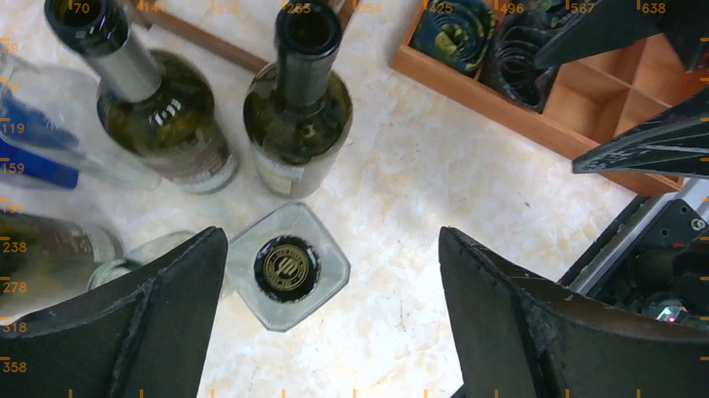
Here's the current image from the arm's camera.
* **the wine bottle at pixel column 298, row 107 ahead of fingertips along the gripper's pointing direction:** 0.11 m.
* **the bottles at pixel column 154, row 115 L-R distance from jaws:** Left by 0.11 m.
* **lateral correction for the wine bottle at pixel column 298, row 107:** Left.
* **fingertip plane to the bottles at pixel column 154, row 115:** 0.11 m.
